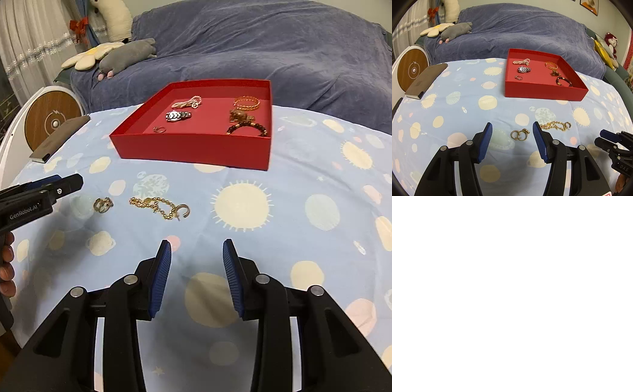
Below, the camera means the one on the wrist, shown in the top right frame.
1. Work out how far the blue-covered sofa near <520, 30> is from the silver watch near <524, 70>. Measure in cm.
90.8 cm
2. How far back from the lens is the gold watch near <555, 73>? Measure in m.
0.311 m
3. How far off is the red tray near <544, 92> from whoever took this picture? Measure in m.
0.218 m
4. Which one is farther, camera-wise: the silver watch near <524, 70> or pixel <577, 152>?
The silver watch near <524, 70>
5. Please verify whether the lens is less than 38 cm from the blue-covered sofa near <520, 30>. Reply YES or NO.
NO
